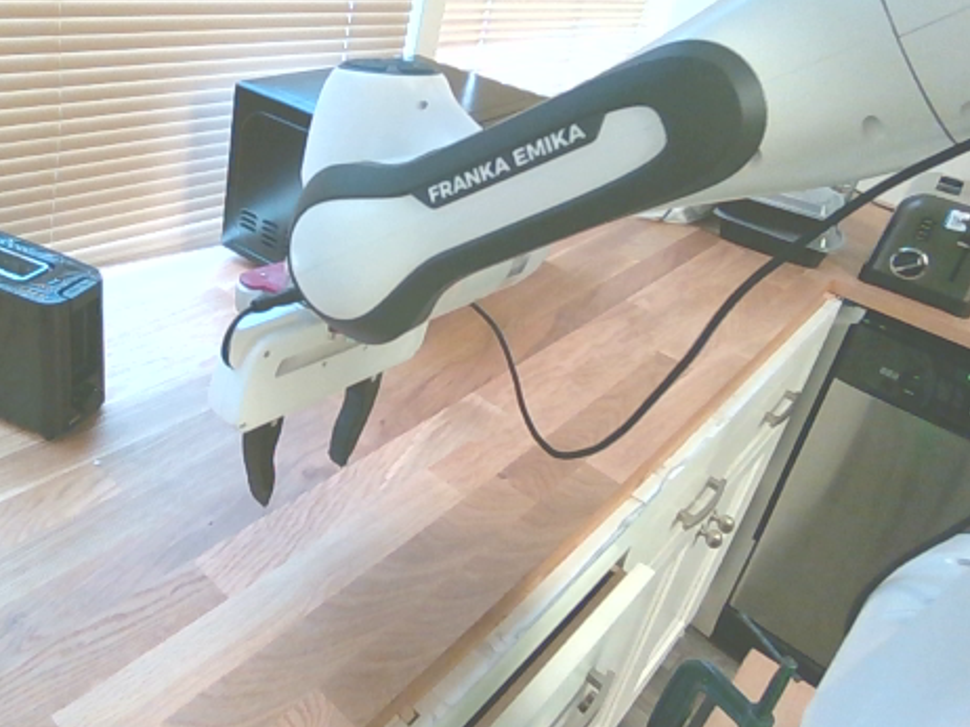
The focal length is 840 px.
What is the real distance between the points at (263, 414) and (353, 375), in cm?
8.9
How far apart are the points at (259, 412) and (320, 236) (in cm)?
19.3
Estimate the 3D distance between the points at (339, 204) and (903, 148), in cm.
25.2
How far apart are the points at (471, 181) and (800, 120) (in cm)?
13.9
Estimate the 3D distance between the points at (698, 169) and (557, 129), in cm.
6.1
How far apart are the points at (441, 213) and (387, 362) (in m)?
0.291
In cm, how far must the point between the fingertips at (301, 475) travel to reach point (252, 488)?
5.0
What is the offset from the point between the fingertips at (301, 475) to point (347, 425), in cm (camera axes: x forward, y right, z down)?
1.0, 3.8, -3.9
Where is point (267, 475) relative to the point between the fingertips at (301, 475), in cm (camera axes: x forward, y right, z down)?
-5.5, -2.1, -1.5
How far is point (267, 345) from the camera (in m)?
0.557
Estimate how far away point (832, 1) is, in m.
0.332
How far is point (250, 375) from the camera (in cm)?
55.8
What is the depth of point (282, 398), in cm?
59.3
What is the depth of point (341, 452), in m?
0.711
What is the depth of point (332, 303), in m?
0.443
